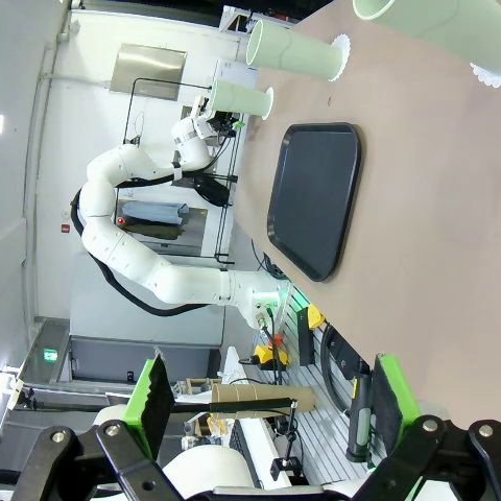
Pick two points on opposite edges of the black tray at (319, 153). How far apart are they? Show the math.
Physical span ≈ 26.5 cm
Edge pixels: (298, 266), (327, 123)
Span in pixels = √((327 - 298)² + (266 - 123)²) = 146 px
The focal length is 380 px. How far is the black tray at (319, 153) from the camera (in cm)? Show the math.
Depth = focal length × physical span / span in pixels = 380 × 26.5 / 146 = 69.0 cm
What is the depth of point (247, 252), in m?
4.005
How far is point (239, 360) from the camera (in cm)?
133.8
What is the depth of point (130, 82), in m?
3.806
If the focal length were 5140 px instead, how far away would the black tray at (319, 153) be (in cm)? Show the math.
Depth = focal length × physical span / span in pixels = 5140 × 26.5 / 146 = 932.9 cm
